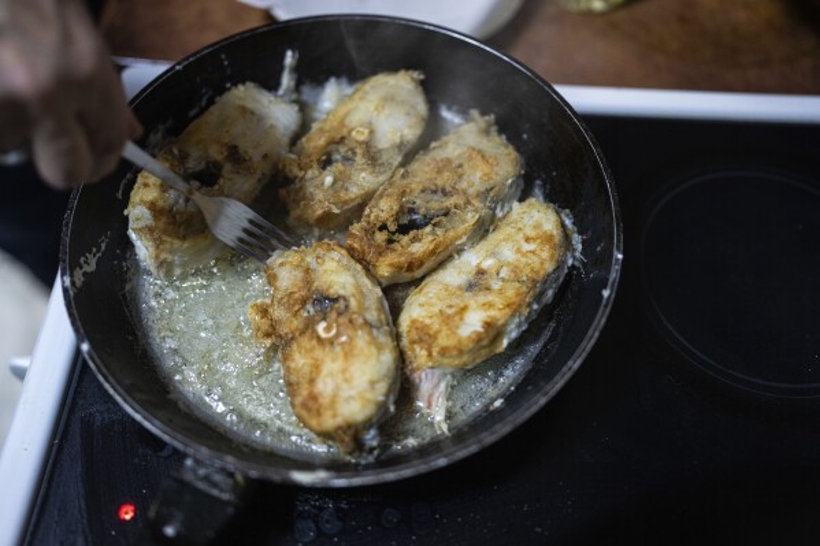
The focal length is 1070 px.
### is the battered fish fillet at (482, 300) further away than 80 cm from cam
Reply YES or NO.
NO.

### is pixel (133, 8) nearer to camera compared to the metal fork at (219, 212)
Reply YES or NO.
NO.

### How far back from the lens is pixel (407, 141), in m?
0.579 m.

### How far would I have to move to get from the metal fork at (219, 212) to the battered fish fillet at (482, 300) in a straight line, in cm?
13.8 cm.

